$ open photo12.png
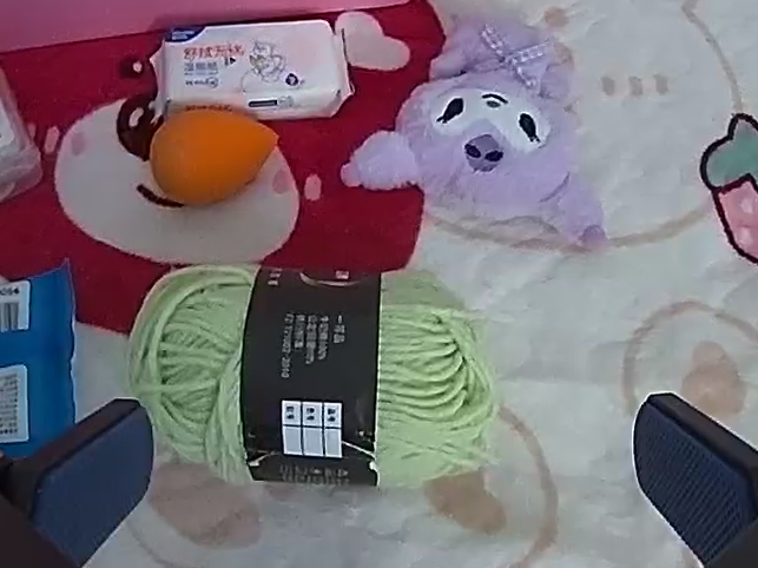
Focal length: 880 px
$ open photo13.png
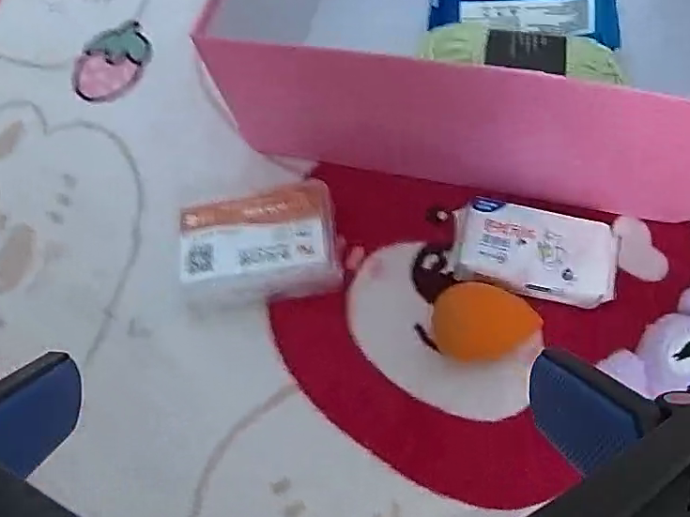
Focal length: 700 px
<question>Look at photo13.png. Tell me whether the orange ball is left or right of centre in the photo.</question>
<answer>right</answer>
